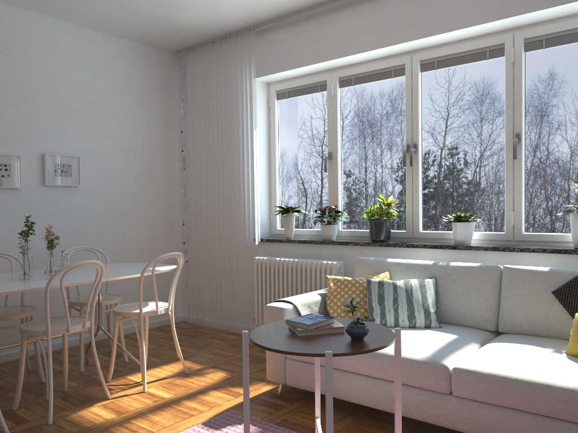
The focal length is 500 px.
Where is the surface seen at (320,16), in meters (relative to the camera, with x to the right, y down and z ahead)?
(0.27, -1.76, 4.23)

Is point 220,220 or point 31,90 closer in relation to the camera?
point 31,90

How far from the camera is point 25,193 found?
419 centimetres

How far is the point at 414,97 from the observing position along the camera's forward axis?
395cm

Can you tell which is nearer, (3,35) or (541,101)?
(541,101)

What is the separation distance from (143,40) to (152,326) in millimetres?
2888

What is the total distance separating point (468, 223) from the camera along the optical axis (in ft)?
11.7

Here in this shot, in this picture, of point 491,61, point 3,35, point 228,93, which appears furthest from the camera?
point 228,93

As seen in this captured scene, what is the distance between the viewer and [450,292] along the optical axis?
3.19 meters

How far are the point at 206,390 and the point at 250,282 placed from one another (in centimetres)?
153

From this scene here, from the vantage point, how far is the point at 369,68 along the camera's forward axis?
4196mm

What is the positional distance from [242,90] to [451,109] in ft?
6.38

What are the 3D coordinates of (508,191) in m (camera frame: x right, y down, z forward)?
(1.55, -0.24, 3.53)

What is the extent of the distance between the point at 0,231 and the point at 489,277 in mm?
3706

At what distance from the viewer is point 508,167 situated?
139 inches

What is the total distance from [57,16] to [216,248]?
2.50 meters

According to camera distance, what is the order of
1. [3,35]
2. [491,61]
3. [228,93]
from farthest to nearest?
[228,93] → [3,35] → [491,61]

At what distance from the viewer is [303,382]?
9.89 ft

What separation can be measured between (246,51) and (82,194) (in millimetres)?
2012

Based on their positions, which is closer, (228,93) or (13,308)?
(13,308)

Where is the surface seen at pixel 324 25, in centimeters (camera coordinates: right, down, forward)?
(30, -168, 421)

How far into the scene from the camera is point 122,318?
136 inches

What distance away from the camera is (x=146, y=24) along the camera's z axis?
455cm
